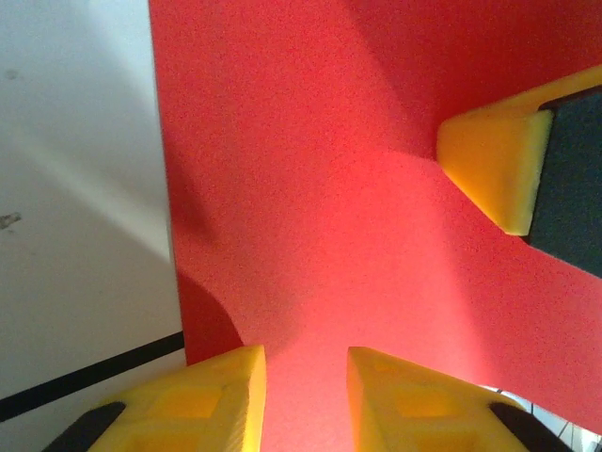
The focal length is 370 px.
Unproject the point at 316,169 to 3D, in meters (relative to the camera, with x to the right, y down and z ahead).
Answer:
(0.005, -0.015, 0.098)

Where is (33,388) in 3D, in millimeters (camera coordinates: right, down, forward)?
(-47, 28, 65)

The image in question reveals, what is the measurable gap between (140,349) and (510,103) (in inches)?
4.30

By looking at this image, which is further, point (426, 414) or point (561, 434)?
point (561, 434)

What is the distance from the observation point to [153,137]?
0.074 metres

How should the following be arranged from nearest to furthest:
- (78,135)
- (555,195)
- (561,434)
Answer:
1. (78,135)
2. (555,195)
3. (561,434)

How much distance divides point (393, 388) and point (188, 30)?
8.1cm

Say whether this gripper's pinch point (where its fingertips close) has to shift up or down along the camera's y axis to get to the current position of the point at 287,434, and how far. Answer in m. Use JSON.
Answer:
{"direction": "down", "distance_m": 0.023}

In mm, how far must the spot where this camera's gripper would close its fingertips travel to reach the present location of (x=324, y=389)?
21

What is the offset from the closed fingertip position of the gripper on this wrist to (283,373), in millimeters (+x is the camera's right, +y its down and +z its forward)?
(-6, 5, 7)

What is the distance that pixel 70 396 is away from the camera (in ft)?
0.227

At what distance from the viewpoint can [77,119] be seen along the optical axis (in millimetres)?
65

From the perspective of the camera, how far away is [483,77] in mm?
119

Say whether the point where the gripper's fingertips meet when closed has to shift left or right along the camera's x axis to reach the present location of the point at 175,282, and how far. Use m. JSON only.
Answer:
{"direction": "left", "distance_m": 0.028}

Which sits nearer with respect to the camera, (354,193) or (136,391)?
(136,391)

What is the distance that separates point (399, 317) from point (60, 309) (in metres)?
0.095

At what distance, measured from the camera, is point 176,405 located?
71 millimetres

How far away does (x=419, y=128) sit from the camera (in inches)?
4.50

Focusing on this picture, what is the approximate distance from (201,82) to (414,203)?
0.242 feet

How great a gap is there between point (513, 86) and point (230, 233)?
110 millimetres

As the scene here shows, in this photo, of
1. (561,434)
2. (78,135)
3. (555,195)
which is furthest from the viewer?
(561,434)

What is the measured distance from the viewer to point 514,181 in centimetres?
9.2

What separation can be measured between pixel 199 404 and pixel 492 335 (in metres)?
0.124

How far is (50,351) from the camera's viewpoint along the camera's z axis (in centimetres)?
6.6

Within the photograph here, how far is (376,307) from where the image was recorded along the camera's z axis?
0.116 m

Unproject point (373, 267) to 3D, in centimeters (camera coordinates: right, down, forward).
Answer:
(2.3, 1.2, 11.3)

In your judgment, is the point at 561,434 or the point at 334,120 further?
the point at 561,434
